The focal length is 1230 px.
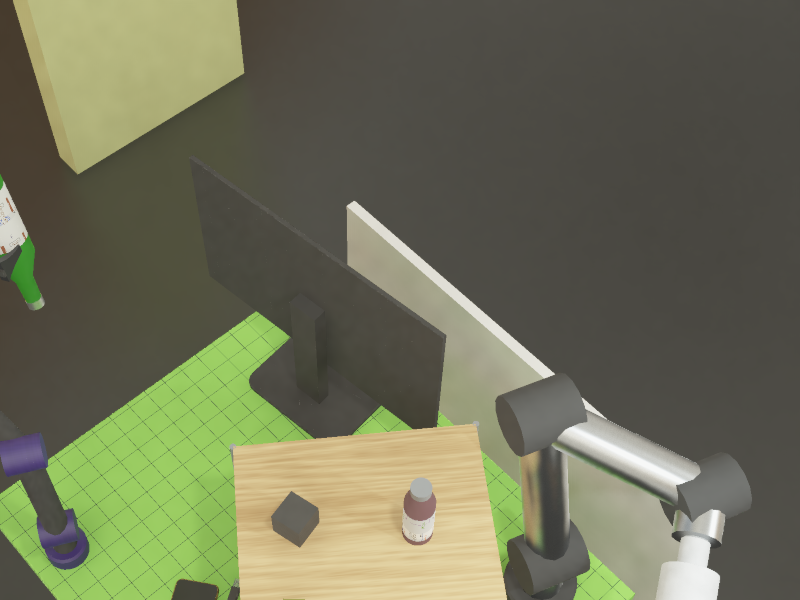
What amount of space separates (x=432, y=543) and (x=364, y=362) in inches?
14.94

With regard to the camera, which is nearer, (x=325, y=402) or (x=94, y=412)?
(x=325, y=402)

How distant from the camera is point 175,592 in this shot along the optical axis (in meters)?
2.013

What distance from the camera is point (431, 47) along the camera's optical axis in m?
3.990

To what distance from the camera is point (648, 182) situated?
3.687 meters

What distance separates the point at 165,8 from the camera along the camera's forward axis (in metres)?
3.462

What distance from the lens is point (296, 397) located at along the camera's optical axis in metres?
2.225

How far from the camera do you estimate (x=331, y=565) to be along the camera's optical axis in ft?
5.725

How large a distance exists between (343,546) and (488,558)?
8.16 inches

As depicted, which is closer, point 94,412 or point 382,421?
point 382,421

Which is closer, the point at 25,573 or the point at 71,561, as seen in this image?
the point at 71,561

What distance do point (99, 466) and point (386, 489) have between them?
603 millimetres

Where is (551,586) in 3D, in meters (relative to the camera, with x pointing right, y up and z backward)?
(0.235, -0.445, -1.918)

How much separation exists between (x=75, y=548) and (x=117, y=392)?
123.5 cm

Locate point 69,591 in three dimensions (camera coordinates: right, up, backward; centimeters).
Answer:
(-54.0, -47.6, -201.8)

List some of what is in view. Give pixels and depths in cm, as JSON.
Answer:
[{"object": "bottle", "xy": [419, 512], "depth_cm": 168.0}]

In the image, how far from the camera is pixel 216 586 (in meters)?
2.021

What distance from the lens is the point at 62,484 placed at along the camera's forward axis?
83.72 inches
